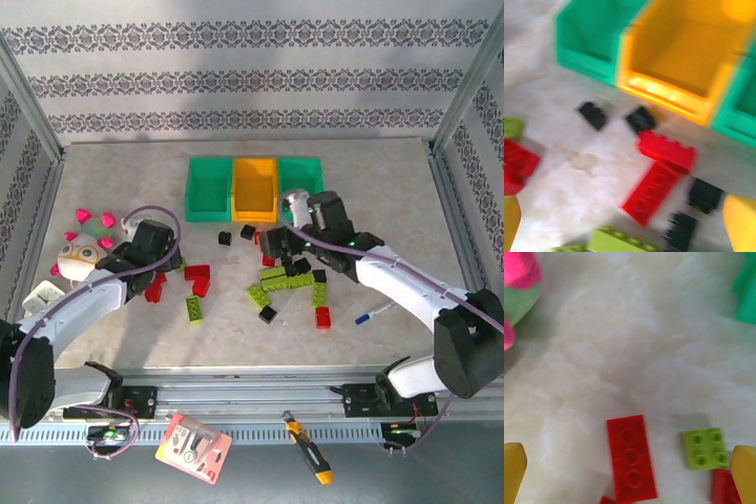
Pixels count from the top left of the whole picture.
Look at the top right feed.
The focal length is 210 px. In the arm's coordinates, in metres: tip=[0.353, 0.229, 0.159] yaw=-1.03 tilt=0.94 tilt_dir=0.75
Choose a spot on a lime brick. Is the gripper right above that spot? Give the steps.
Lime brick: at (615, 243)
Going straight down, the gripper lands at: (657, 219)
Offset right in the picture ≈ -0.038 m
Offset up in the picture ≈ -0.021 m
Picture right, in the arm's axes = (cos(yaw), sin(yaw)) = (cos(-1.03), sin(-1.03)) = (0.515, -0.857)
Picture up, in the arm's axes = (-sin(yaw), cos(yaw)) = (0.857, 0.515)
Move = offset right × picture right + offset up × picture up = -0.038 × (0.515, -0.857) + (-0.021) × (0.857, 0.515) = (-0.038, 0.022) m
Goal = tip + move = (0.353, 0.229) + (-0.038, 0.022) = (0.315, 0.251) m
Length of the move = √((-0.038)² + 0.022²) = 0.044 m
Lined up (within 0.02 m)? 0.044 ≥ 0.02, so no
